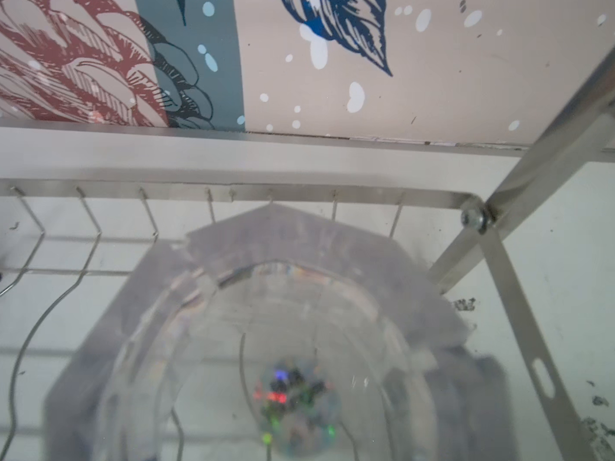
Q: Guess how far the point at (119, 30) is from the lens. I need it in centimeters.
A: 24.1
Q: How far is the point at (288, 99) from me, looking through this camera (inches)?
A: 11.5
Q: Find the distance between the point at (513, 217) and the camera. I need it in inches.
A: 5.6
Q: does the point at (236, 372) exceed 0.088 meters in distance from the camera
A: Yes
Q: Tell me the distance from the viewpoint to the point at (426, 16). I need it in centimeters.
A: 24.7
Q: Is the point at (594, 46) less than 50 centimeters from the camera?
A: Yes
